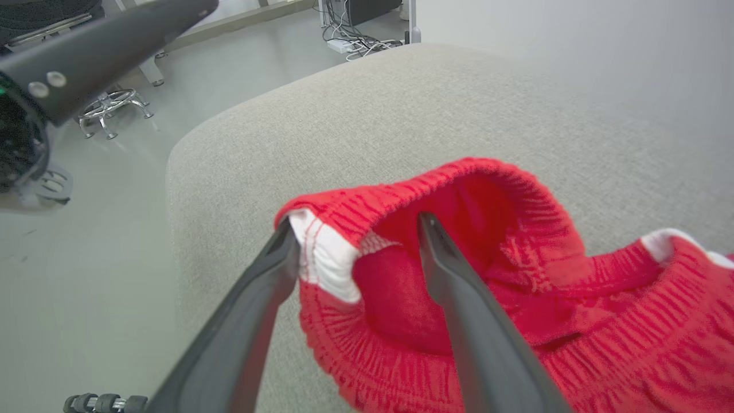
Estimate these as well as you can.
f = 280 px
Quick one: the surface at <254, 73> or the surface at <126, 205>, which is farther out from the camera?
the surface at <254, 73>
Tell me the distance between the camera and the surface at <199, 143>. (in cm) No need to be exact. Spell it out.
thirty-five centimetres
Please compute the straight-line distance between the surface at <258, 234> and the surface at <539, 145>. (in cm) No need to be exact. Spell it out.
twenty-four centimetres
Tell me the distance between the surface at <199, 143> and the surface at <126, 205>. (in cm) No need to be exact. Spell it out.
one hundred twenty-six centimetres
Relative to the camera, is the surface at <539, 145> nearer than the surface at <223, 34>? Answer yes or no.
yes
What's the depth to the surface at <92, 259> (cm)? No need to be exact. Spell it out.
one hundred five centimetres
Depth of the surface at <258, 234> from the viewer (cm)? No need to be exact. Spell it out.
twenty-two centimetres
